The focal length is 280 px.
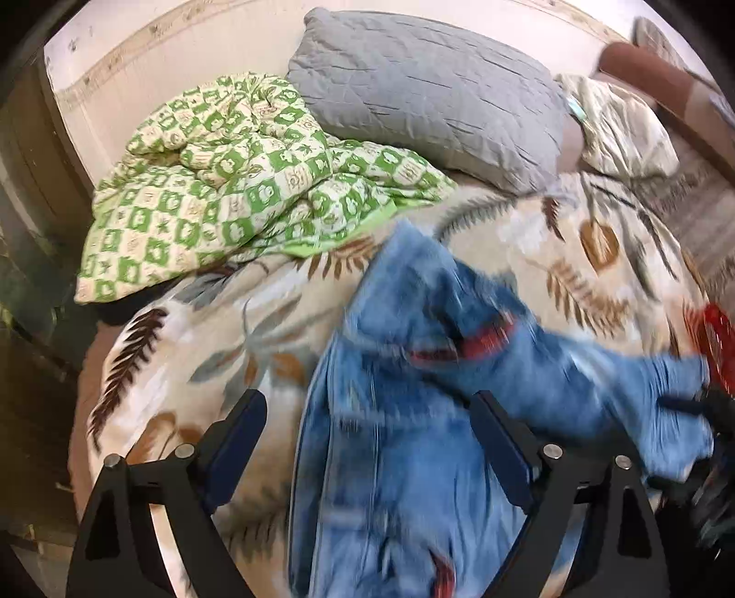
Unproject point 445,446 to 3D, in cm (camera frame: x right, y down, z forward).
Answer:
(6.0, 9.9, 19.2)

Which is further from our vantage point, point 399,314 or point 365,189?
point 365,189

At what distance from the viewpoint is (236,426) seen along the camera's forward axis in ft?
0.276

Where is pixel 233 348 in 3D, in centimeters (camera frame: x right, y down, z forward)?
(-15.8, 3.9, 30.9)

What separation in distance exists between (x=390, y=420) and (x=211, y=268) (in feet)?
1.068

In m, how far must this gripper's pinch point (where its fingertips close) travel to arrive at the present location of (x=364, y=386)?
0.091

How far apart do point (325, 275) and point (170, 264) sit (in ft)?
0.771

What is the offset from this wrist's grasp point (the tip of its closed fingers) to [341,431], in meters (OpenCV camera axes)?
(-0.019, 0.053, 0.072)

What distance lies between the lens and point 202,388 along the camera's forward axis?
0.914 ft

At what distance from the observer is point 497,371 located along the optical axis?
18.8cm

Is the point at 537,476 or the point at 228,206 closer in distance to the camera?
the point at 537,476

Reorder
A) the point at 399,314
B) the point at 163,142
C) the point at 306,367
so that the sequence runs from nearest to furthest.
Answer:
the point at 399,314 < the point at 306,367 < the point at 163,142

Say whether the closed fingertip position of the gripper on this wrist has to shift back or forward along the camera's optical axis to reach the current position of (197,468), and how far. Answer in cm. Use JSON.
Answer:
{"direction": "back", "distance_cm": 6.7}

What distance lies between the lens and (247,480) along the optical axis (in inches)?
8.59

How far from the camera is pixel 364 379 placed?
22.2 cm

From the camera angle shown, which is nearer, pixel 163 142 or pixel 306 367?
pixel 306 367

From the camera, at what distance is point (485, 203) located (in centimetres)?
44.3

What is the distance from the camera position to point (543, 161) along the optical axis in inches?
15.35

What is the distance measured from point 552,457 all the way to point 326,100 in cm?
54.0

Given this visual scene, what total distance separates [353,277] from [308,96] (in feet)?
1.162

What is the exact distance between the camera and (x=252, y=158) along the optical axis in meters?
0.330

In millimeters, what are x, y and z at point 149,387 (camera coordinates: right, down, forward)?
(-278, 91, 275)

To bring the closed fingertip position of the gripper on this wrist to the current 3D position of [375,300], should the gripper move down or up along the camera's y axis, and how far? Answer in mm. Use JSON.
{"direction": "up", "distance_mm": 47}

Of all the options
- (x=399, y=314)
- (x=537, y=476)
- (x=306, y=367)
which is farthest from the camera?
(x=306, y=367)

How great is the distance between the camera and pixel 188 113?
34.1 centimetres

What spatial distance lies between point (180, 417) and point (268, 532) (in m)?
0.159

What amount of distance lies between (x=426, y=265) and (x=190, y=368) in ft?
0.959
